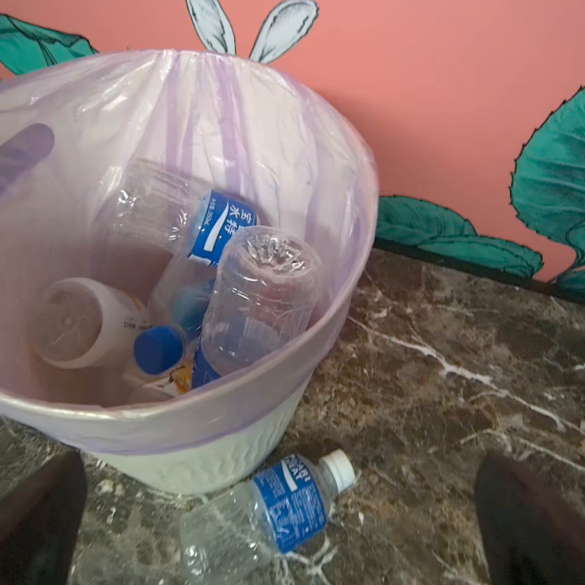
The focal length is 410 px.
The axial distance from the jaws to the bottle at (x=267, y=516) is 14.9cm.
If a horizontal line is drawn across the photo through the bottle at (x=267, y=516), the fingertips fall above it.
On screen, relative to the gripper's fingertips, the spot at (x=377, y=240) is higher.
